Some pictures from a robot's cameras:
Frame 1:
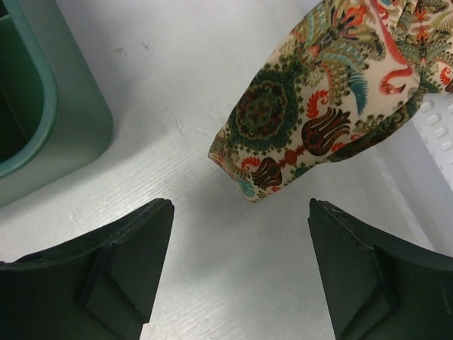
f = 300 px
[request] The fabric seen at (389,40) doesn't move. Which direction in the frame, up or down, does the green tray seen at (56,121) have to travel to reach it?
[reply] up
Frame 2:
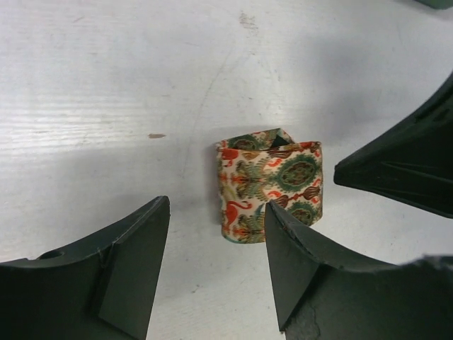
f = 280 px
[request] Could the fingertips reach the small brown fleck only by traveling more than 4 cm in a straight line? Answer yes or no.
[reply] yes
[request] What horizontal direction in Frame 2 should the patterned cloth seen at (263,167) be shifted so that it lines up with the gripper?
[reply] left
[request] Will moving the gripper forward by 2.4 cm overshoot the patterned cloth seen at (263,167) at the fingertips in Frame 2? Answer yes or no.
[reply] no
